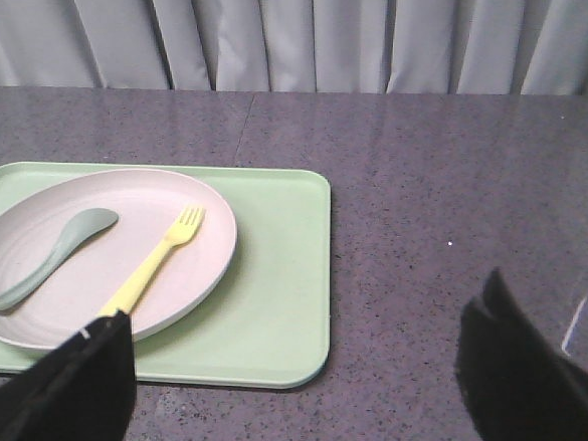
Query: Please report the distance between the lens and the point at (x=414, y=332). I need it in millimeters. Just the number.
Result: 386
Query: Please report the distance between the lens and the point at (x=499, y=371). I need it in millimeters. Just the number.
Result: 96
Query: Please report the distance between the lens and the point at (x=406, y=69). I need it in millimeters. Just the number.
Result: 714
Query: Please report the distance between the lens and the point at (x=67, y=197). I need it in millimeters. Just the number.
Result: 488
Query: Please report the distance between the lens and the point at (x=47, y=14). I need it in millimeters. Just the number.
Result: 693
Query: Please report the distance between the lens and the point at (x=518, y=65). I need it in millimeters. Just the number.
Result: 712
